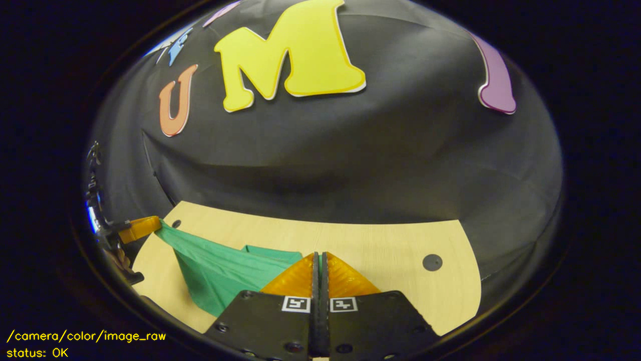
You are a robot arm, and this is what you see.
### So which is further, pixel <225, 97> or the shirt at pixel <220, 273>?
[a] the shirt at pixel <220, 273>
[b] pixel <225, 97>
[b]

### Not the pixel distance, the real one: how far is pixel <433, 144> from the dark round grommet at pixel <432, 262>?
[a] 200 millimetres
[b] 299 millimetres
[b]

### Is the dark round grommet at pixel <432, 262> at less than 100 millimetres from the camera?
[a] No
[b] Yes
[a]

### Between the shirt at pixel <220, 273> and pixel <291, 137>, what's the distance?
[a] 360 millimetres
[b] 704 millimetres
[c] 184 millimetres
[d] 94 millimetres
[a]

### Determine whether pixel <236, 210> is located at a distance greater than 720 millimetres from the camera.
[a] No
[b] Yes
[a]

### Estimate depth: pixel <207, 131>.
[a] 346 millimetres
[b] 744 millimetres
[a]

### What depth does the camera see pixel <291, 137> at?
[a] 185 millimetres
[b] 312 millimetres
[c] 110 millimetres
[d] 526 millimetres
[b]

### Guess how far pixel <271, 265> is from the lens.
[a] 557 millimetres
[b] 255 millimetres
[b]

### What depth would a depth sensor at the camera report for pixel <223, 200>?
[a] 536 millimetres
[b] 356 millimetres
[a]

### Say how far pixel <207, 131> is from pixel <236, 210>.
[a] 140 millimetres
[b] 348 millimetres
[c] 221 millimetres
[b]

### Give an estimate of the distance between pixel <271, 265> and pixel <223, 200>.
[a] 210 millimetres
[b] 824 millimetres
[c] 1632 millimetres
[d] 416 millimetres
[d]

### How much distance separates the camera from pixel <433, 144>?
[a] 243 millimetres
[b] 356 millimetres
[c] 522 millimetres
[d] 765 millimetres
[a]

